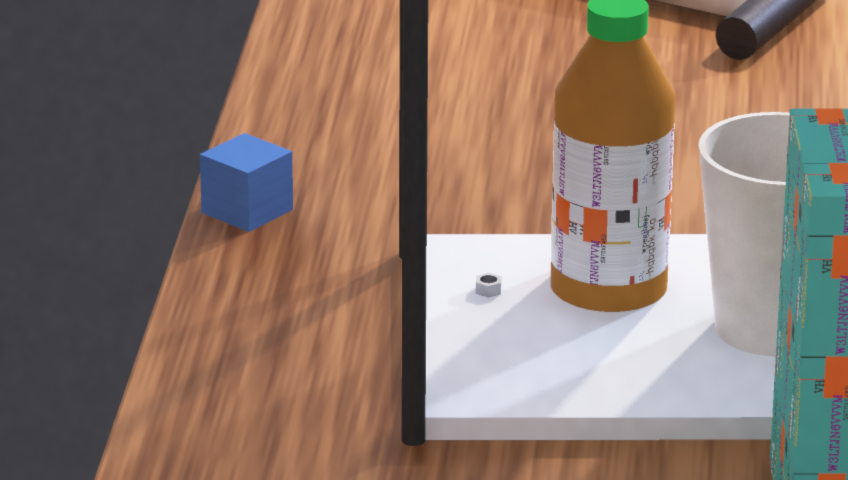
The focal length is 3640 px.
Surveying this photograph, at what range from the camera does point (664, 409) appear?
174.6 cm

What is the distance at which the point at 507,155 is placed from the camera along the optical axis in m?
2.021

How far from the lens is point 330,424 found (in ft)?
5.762

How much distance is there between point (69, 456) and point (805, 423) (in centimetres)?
153.5

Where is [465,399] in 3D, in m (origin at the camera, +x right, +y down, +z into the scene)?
(0.020, 0.077, 1.754)

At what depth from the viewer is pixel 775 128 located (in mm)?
1809

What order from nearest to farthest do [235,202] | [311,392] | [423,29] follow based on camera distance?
[423,29] → [311,392] → [235,202]

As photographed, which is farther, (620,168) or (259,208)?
(259,208)

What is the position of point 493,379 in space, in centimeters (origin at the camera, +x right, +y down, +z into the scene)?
(3.4, 6.8, 177.1)

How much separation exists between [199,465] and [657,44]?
546mm

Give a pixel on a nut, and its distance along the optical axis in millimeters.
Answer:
(488, 284), 1844 millimeters

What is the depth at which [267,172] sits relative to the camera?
6.343ft

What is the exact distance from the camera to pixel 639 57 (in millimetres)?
1788

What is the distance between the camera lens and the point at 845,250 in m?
1.575

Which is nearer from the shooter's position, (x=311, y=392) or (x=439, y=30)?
(x=311, y=392)

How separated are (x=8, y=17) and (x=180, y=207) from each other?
49.5 centimetres

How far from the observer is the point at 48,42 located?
3.830m

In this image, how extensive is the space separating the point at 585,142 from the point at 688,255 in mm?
124
